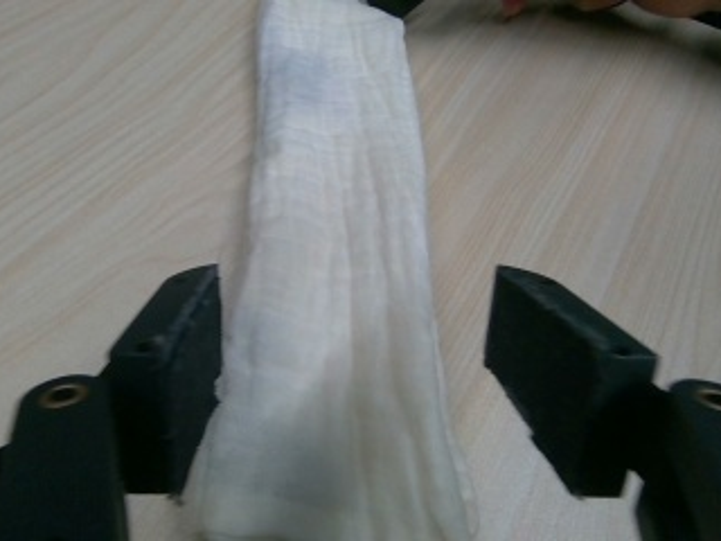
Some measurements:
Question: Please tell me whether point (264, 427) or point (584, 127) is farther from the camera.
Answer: Looking at point (264, 427) and point (584, 127), the one further back is point (584, 127).

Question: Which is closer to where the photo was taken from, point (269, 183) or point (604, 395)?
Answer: Comparing how far point (269, 183) and point (604, 395) are from the camera, the nearer is point (604, 395).

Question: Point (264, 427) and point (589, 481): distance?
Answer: The real-world distance between point (264, 427) and point (589, 481) is approximately 10cm.

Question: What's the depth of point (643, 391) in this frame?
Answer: From the viewpoint of this photo, point (643, 391) is 7cm away.

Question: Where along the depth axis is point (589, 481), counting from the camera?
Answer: Looking through the camera, point (589, 481) is about 8cm away.

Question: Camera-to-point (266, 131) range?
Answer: Point (266, 131) sits 21cm from the camera.

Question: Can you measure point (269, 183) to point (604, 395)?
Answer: Point (269, 183) and point (604, 395) are 16cm apart.

